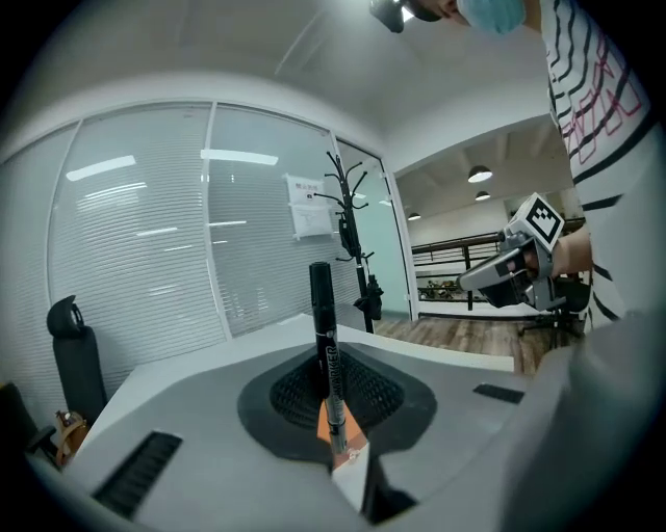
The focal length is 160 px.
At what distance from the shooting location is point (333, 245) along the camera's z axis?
124.9 centimetres

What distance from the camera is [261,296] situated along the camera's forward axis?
87.5cm

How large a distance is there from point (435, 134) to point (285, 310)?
275.3 centimetres

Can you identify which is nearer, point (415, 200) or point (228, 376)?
point (228, 376)

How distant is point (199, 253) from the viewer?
2.222ft

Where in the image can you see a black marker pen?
[326,342]

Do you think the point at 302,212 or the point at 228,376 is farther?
the point at 302,212

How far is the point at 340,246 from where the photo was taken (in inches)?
51.08

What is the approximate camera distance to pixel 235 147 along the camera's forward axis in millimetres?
808

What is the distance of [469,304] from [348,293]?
171.5cm

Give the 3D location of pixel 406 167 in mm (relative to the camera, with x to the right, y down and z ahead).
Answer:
(1096, -1462, 1985)

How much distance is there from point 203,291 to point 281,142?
1.191 m

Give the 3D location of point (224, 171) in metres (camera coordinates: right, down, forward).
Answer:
(-0.666, -0.581, 0.770)

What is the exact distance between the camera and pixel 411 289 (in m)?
2.058

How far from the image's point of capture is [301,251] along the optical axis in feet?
3.498

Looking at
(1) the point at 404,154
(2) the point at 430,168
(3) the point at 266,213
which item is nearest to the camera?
(3) the point at 266,213

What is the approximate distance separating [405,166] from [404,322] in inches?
89.79

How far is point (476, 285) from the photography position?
182mm
